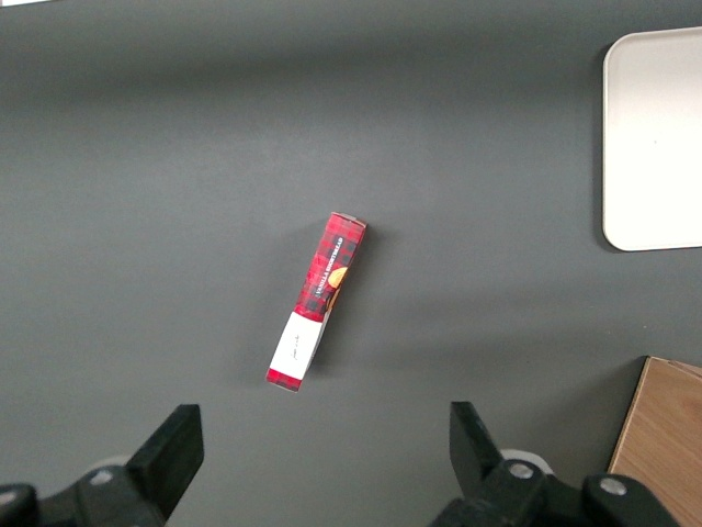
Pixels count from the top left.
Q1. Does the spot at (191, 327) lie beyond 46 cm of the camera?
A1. yes

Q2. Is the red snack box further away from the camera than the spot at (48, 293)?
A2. no

